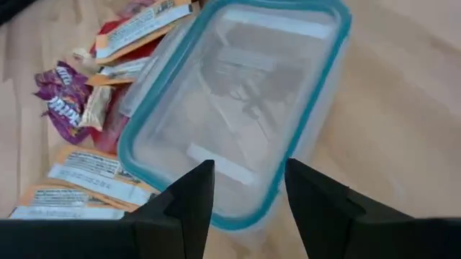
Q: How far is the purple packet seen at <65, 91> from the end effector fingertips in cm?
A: about 27cm
